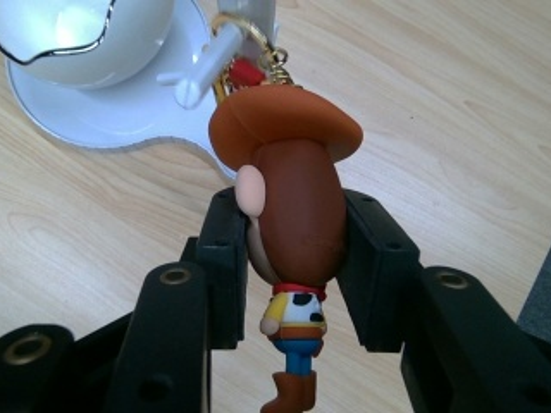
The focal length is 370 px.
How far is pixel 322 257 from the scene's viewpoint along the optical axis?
0.086 meters

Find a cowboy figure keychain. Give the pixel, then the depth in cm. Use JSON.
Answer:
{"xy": [288, 214], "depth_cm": 8.8}

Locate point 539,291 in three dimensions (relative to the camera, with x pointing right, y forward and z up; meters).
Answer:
(0.719, 1.041, -0.233)

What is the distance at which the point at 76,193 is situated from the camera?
29.7 centimetres

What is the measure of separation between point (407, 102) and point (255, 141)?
27.1 cm

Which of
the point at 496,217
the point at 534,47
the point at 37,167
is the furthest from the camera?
the point at 534,47

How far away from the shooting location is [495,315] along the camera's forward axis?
0.209 ft

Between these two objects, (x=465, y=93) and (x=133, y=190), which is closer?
(x=133, y=190)

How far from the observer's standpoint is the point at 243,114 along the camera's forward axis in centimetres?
9.3

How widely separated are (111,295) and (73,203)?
0.263 ft

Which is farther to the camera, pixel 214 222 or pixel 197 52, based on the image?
pixel 197 52

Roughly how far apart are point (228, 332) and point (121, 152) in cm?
26.2

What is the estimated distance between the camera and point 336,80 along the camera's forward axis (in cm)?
32.8

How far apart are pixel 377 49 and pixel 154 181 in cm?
22.7

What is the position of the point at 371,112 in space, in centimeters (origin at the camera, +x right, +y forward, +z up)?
(8.2, 32.7, 8.1)

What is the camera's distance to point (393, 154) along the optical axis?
32.3 cm

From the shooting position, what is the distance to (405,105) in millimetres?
330

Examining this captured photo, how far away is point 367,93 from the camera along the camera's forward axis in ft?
1.079
